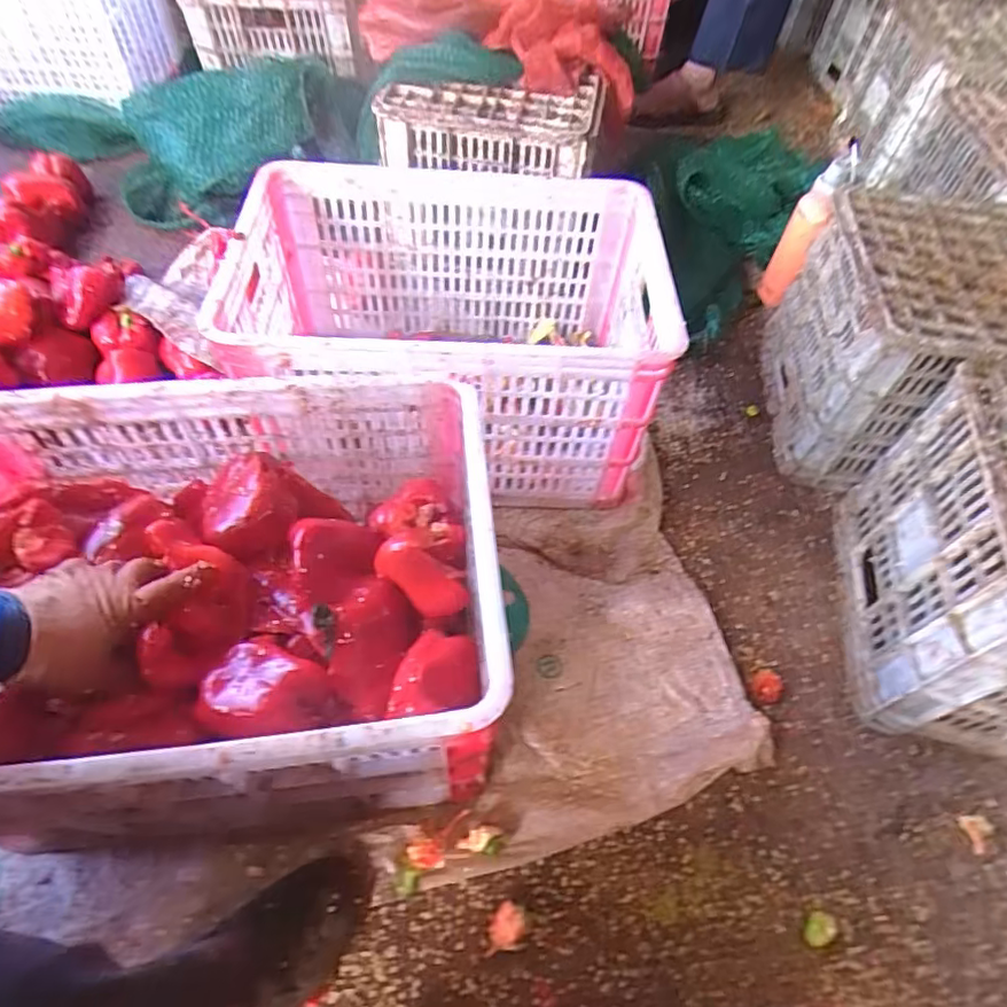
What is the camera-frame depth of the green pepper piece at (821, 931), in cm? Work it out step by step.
Edges: (820, 909), (820, 948)
Physical span parallel to the image plane ≈ 3.9 cm
Apparent span = 948 - 909 = 39 px
Focal length ≈ 640 px
Distance from the camera = focal length × physical span / apparent span = 640 × 3.9 / 39 = 64.0 cm
